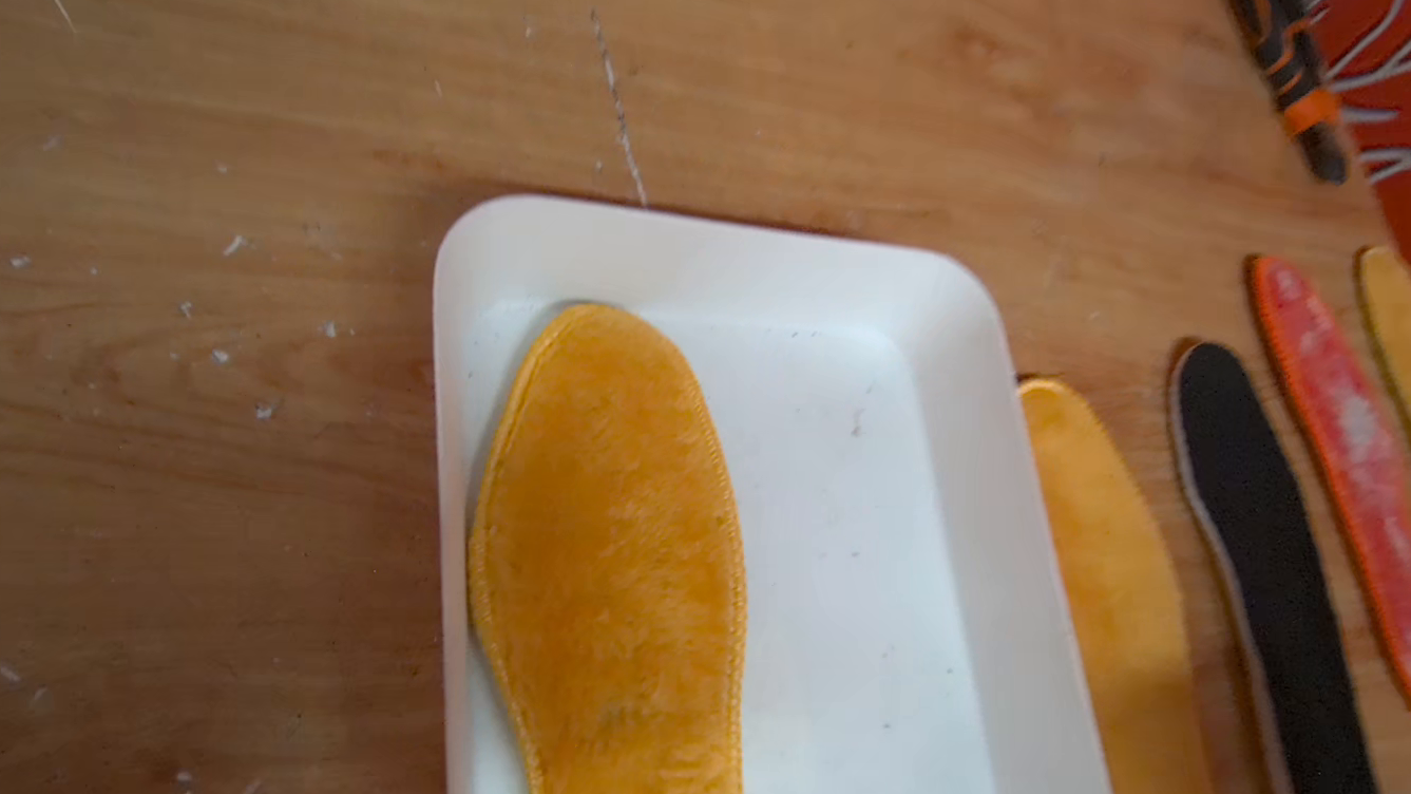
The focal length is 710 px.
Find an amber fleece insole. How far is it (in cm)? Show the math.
Position in the image: (608, 565)
Endpoints: (516, 730), (739, 711)
Size in the image = sqrt((739 - 516)^2 + (730 - 711)^2) = 224 px
Actual size: about 6.2 cm
Distance from the camera = focal length * actual size / size in the image = 710 * 6.2 / 224 = 19.7 cm
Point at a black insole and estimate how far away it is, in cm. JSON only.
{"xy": [1241, 486], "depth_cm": 34.3}
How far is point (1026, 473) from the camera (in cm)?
23.7
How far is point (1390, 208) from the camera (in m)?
0.551
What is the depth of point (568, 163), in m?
0.248
